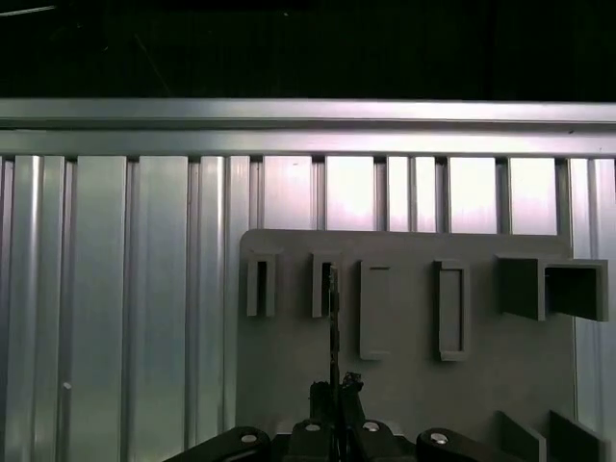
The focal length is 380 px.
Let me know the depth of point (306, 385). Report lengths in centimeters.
23.1 centimeters

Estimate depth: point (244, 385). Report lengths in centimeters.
23.0 centimeters

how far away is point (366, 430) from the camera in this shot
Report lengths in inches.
4.3 inches

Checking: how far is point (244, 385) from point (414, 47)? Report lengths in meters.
1.114 meters

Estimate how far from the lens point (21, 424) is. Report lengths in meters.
0.233 meters

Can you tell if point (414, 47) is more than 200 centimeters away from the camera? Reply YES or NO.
NO

